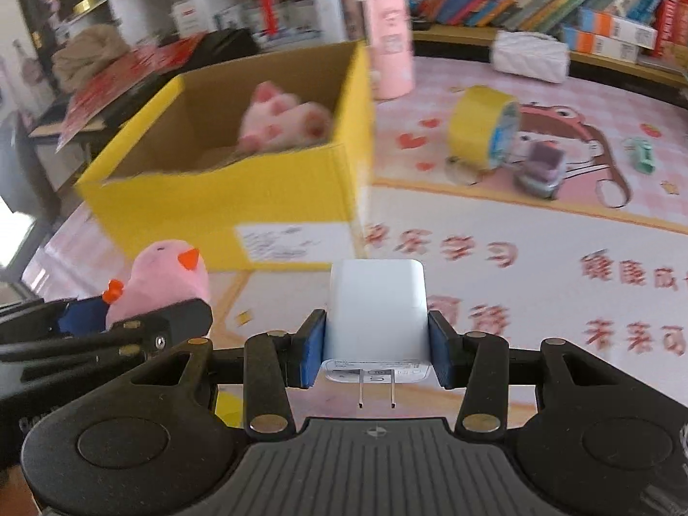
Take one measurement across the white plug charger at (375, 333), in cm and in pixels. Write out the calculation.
Real size: about 5.0 cm
Opposite edges: (375, 383), (376, 259)
Apparent size = sqrt((376 - 375)^2 + (383 - 259)^2) = 124 px
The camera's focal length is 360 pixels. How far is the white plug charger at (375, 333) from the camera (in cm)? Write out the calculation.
Distance from the camera = focal length * real size / apparent size = 360 * 5.0 / 124 = 14.5 cm
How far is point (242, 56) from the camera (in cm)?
71.8
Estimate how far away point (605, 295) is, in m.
0.24
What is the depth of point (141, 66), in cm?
68.7
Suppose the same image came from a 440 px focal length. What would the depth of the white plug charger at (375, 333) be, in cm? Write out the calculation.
Distance from the camera = focal length * real size / apparent size = 440 * 5.0 / 124 = 17.7 cm
